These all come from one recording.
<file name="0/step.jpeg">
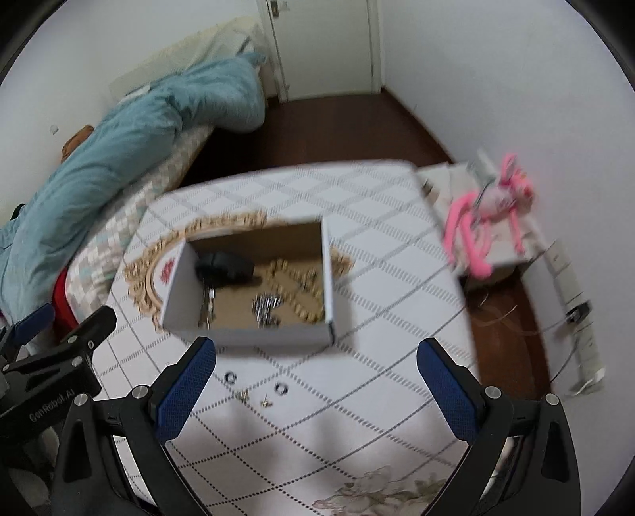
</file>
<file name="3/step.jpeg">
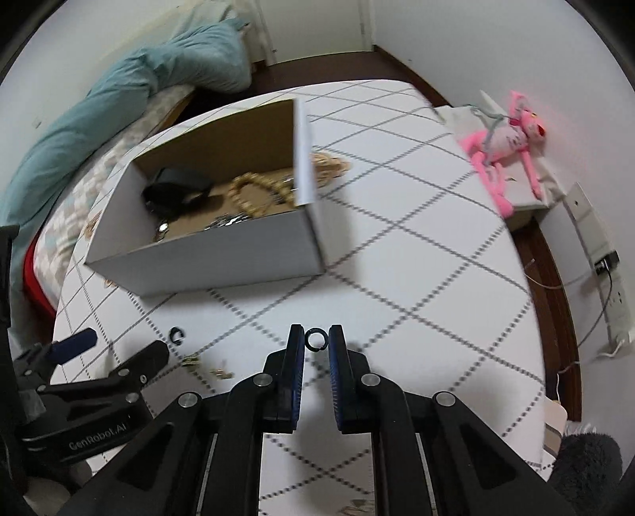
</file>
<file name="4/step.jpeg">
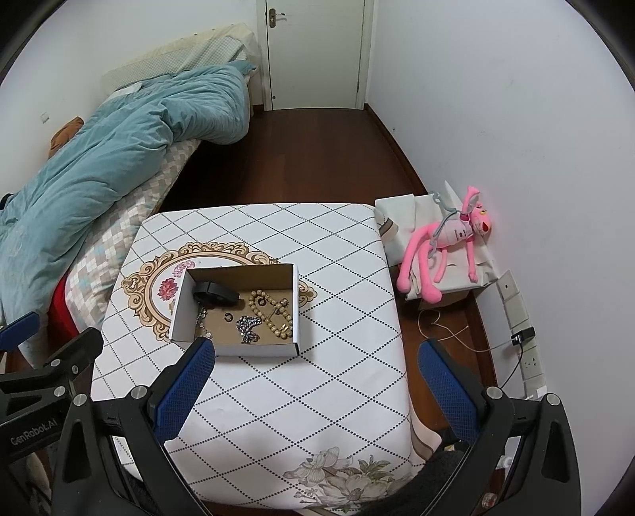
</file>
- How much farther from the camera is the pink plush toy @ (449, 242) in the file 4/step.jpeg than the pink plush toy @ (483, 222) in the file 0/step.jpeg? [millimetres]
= 123
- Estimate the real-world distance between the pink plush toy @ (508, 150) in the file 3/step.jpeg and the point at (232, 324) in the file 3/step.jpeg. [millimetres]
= 735
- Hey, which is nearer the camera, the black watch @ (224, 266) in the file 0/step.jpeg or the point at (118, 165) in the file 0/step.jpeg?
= black watch @ (224, 266) in the file 0/step.jpeg
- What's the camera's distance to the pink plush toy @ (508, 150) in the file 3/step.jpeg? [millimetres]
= 446
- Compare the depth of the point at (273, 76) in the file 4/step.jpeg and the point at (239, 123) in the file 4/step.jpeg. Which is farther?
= point at (273, 76) in the file 4/step.jpeg
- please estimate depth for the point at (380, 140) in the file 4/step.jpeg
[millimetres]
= 1579
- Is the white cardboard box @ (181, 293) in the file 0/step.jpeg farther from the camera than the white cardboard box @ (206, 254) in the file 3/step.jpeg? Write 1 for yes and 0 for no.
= 1
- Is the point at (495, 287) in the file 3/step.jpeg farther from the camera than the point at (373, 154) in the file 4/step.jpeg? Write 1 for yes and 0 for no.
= 0
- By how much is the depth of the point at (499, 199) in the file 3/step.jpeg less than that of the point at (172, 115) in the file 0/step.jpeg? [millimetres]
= 149
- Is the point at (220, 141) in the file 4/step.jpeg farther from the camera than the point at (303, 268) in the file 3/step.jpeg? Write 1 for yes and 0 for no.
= 1
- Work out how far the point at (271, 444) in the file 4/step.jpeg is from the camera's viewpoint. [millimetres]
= 269
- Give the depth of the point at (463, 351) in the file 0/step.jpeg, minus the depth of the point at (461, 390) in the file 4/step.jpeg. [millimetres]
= 159
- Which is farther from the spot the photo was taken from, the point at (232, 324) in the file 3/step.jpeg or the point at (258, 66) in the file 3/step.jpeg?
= point at (258, 66) in the file 3/step.jpeg
